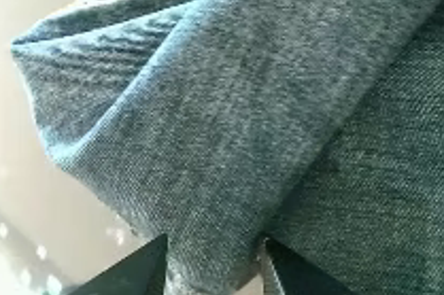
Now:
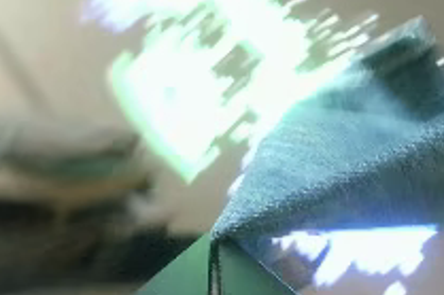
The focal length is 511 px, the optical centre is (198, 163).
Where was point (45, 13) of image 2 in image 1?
out of view
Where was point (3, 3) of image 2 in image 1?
out of view
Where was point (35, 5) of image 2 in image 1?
out of view
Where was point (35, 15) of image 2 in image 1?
out of view
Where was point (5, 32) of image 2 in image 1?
out of view
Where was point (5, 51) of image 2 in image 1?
out of view
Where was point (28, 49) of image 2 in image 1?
out of view
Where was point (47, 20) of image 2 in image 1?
out of view
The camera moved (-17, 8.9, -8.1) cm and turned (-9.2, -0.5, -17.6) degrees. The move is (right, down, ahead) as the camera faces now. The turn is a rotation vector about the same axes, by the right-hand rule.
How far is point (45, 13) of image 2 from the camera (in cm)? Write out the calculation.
In image 1: out of view, so can't triangulate
Estimated depth ≈ 48.8 cm
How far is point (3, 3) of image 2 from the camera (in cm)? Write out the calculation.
In image 1: out of view, so can't triangulate
Estimated depth ≈ 49.1 cm
